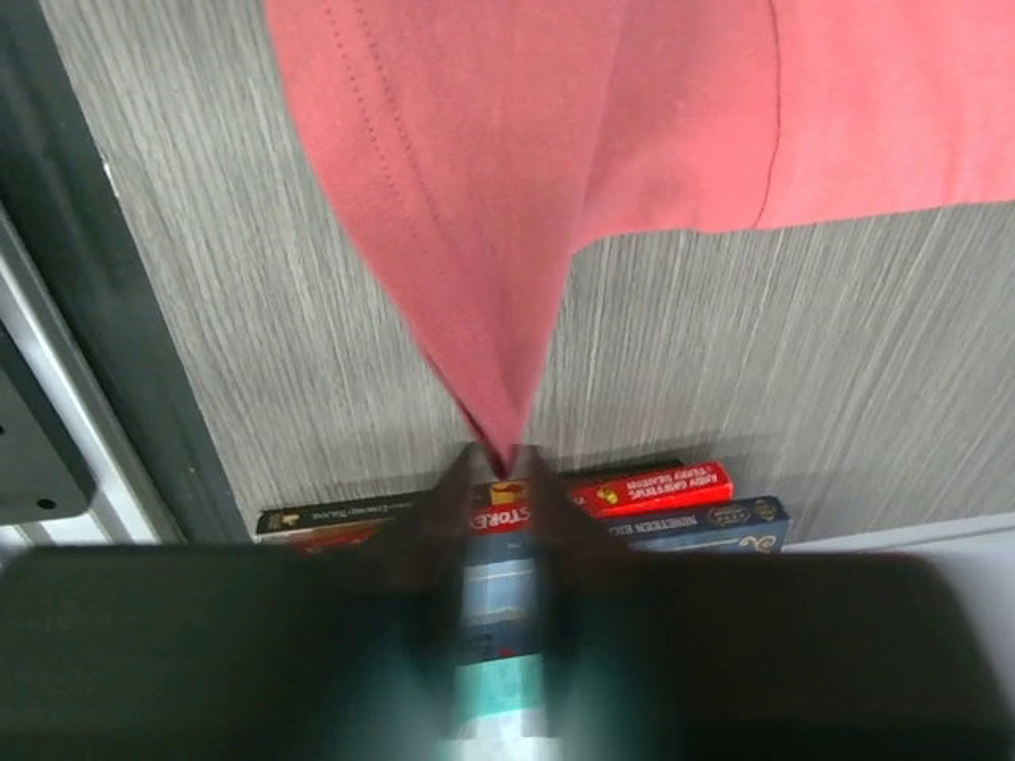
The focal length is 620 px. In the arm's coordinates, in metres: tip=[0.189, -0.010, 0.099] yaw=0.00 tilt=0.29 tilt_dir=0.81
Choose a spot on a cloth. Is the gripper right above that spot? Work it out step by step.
Cloth: pixel (484, 138)
Going straight down, the gripper lands at: (469, 342)
Gap right in the image: about 0.009 m
Gap up in the image: about 0.052 m
Image right, in the arm's axes = (cos(yaw), sin(yaw)) = (cos(0.00), sin(0.00)) = (1.000, 0.000)
Image up, in the arm's axes = (-sin(yaw), cos(yaw)) = (0.000, 1.000)
Move = gap right * image right + gap up * image up = 0.009 * (1.000, 0.000) + 0.052 * (0.000, 1.000) = (0.009, 0.052) m
New position = tip + move = (0.189, -0.010) + (0.009, 0.052) = (0.198, 0.042) m
Length of the move = sqrt(0.009^2 + 0.052^2) = 0.053 m
Lined up (within 0.02 m)? 0.053 >= 0.02, so no
